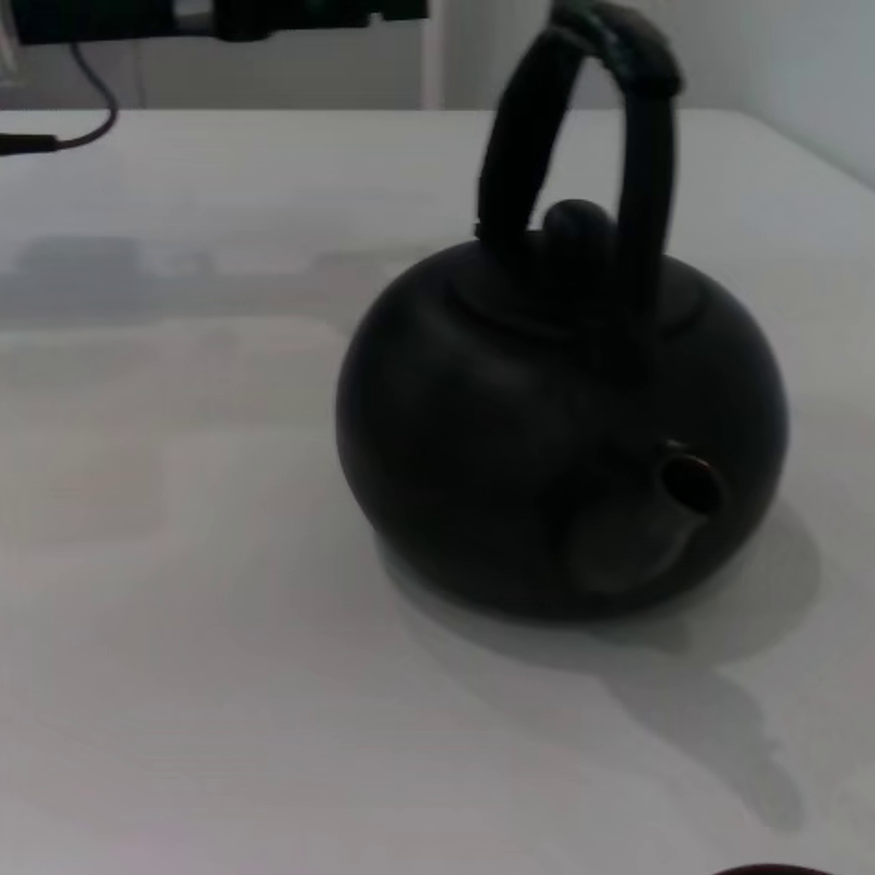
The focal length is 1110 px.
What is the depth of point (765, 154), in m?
0.699
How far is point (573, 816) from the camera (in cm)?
25.9
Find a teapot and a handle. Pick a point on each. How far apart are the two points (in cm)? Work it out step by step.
Teapot: pixel (563, 405), depth ~ 27.1 cm
Handle: pixel (608, 32), depth ~ 26.6 cm
Gap across the image ~ 8.9 cm
Depth gap = 27.1 - 26.6 = 0.5 cm
Distance = sqrt(gap across the image**2 + depth gap**2) = sqrt(8.9**2 + 0.5**2) = 8.9 cm
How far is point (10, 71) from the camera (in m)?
0.365
